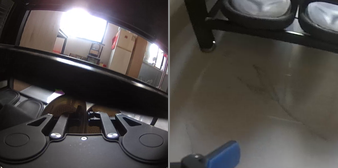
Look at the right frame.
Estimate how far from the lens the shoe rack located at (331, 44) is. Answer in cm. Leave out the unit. 24.4
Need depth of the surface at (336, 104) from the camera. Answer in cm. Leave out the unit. 25.7
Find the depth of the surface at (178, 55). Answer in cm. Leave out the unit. 31.8
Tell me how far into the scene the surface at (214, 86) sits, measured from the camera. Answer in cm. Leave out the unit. 28.3
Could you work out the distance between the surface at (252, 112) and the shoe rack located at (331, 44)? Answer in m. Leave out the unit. 0.132
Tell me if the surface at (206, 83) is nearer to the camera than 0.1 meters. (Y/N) N
